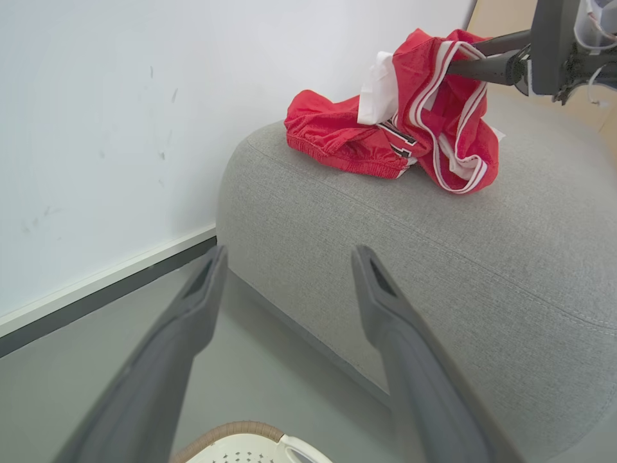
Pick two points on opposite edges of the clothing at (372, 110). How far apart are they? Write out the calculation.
Real span ≈ 21.5 cm
Endpoints: (289, 109), (485, 112)
Span in pixels = √((485 − 289)² + (112 − 109)²) = 196 px
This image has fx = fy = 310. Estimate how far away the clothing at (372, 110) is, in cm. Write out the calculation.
Depth = focal length × real span ÷ span in pixels = 310 × 21.5 ÷ 196 = 34.0 cm
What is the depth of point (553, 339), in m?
0.272
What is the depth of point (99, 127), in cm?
40.7
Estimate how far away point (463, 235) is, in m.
0.316
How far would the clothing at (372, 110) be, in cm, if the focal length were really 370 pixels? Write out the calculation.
Depth = focal length × real span ÷ span in pixels = 370 × 21.5 ÷ 196 = 40.6 cm
